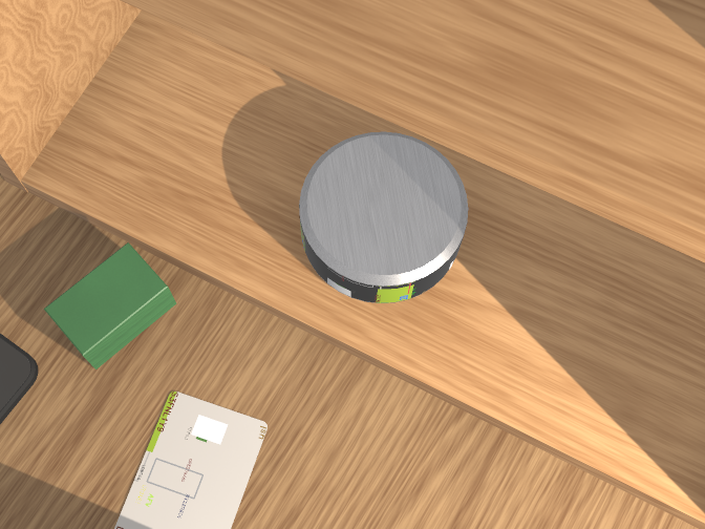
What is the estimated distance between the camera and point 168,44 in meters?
0.53

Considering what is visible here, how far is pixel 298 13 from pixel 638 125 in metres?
0.09

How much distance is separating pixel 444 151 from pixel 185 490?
0.23 metres

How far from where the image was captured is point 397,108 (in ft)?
0.80

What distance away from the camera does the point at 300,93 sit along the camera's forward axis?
1.710 feet

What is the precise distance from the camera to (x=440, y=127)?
0.788 ft

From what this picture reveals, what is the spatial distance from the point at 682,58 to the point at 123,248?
30.9 centimetres

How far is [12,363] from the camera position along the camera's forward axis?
0.47 metres

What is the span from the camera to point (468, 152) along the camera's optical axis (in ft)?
0.80

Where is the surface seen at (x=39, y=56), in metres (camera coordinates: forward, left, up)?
(0.462, 0.159, 0.106)

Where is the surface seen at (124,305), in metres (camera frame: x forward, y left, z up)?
(0.459, 0.115, -0.021)

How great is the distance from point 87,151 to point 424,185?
0.621ft

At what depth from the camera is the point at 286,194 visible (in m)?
0.50

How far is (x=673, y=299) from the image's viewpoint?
0.48 metres

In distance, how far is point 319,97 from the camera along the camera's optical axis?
1.708 ft

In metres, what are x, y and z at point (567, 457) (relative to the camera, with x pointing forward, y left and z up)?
(0.455, -0.105, -0.095)

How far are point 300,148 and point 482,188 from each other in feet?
0.34
